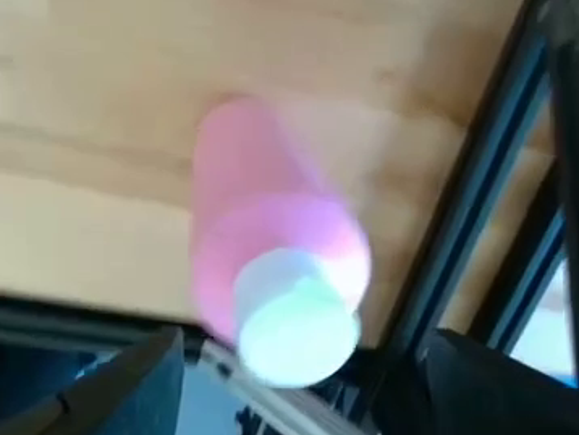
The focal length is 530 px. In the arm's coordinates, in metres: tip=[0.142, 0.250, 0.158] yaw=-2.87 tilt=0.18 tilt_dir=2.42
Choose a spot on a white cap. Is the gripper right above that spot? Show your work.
White cap: at (295, 319)
Spot straight below the gripper: (306, 325)
Error right in the picture ≈ -0.002 m
Error up in the picture ≈ 0.001 m
Picture right, in the arm's axes = (cos(yaw), sin(yaw)) = (cos(-2.87), sin(-2.87)) = (-0.963, -0.268)
Picture up, in the arm's axes = (-sin(yaw), cos(yaw)) = (0.268, -0.963)
Move = error right × picture right + error up × picture up = -0.002 × (-0.963, -0.268) + 0.001 × (0.268, -0.963) = (0.002, 0.000) m
New position = tip + move = (0.142, 0.250) + (0.002, 0.000) = (0.144, 0.250) m
Distance to move = √(0.002² + 0.000²) = 0.002 m
Lined up (within 0.02 m)? 0.002 < 0.02, so yes
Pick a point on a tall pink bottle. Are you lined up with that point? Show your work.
Tall pink bottle: at (282, 249)
Spot straight below the gripper: (306, 325)
Error right in the picture ≈ -0.003 m
Error up in the picture ≈ 0.008 m
Picture right, in the arm's axes = (cos(yaw), sin(yaw)) = (cos(-2.87), sin(-2.87)) = (-0.963, -0.268)
Picture up, in the arm's axes = (-sin(yaw), cos(yaw)) = (0.268, -0.963)
Move = error right × picture right + error up × picture up = -0.003 × (-0.963, -0.268) + 0.008 × (0.268, -0.963) = (0.005, -0.007) m
New position = tip + move = (0.142, 0.250) + (0.005, -0.007) = (0.147, 0.243) m
Distance to move = √(0.005² + (-0.007)²) = 0.009 m
Lined up (within 0.02 m)? 0.009 < 0.02, so yes
